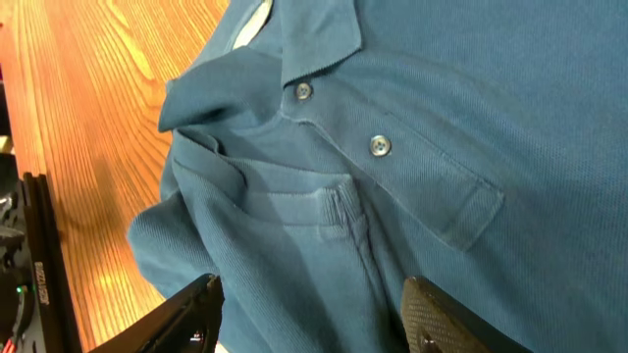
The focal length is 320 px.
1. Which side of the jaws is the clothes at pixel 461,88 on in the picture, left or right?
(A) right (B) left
(A)
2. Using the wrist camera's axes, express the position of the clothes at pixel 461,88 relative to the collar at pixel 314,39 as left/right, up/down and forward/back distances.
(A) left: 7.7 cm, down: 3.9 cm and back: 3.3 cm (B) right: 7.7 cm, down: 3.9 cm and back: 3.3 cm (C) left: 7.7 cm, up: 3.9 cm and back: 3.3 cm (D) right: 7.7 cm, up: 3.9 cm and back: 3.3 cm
(B)
